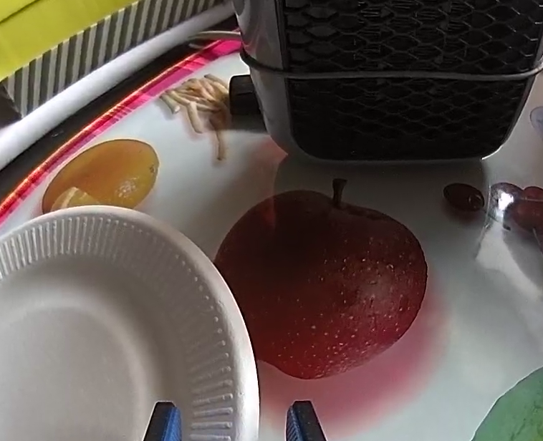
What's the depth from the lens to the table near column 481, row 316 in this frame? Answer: Approx. 150 mm.
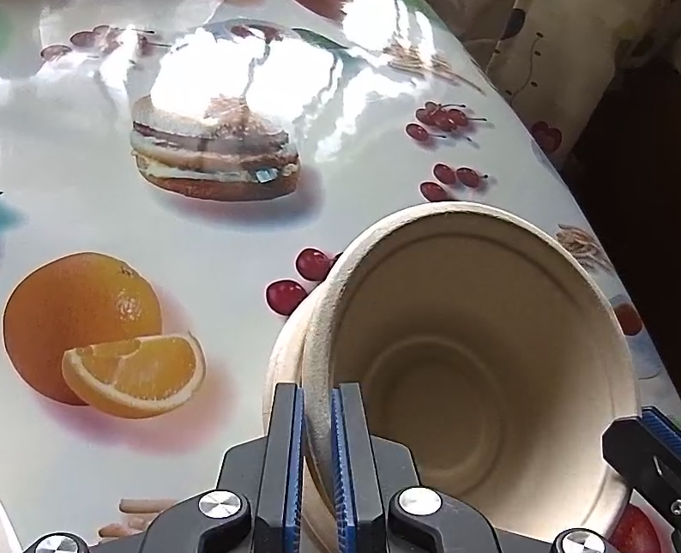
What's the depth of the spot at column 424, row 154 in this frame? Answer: Approx. 351 mm.
